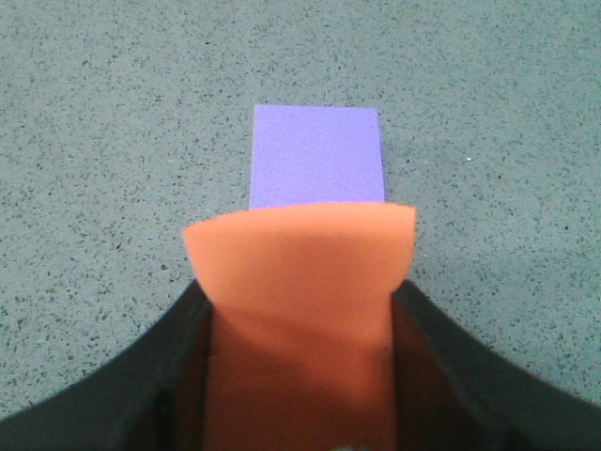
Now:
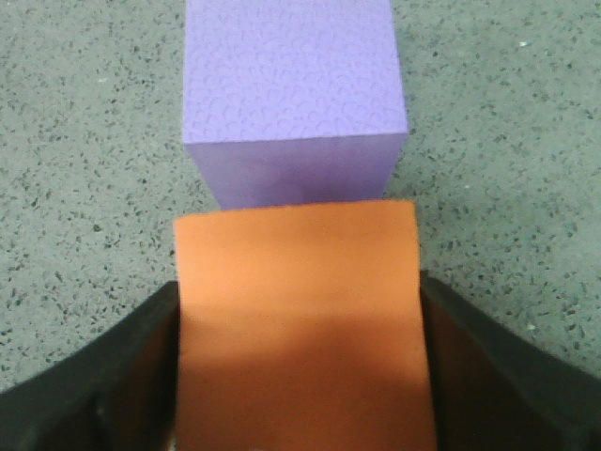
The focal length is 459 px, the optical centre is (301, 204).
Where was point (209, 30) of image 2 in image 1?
[267, 147]
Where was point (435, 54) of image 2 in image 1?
[407, 161]
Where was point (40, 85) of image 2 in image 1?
[126, 161]
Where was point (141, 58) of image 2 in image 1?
[200, 147]
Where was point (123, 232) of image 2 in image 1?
[183, 271]
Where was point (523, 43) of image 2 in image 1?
[469, 158]
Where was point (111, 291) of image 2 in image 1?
hidden
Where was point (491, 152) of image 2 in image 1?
[443, 233]
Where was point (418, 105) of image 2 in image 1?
[394, 196]
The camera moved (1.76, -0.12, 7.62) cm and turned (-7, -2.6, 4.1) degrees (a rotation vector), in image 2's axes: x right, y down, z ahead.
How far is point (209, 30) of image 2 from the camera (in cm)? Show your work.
Match in image 1: (267, 147)
Lens distortion: small
Corrected for the turn = (267, 147) rotated by (7, 2.6, -4.1) degrees = (281, 91)
Parallax in x = 281 - 209 = 72 px
Pixels from centre = 281 - 301 = -20 px
Depth = (focal length * move right - pixels from centre * move ahead) / parallax = (459 * 1.76 - (-20) * 7.62) / 72 = (807.84 - (-152.4)) / 72 = 960.24 / 72 = 13.3 cm
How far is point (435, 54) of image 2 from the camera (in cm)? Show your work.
Match in image 1: (407, 161)
Lens distortion: small
Corrected for the turn = (407, 161) rotated by (7, 2.6, -4.1) degrees = (426, 94)
Parallax in y = 94 - 54 = 40 px
Pixels from centre = 94 - 204 = -110 px
Depth = (focal length * move down - pixels from centre * move ahead) / parallax = (459 * (-0.12) - (-110) * 7.62) / 40 = (-55.08 - (-838.2)) / 40 = 783.12 / 40 = 19.6 cm
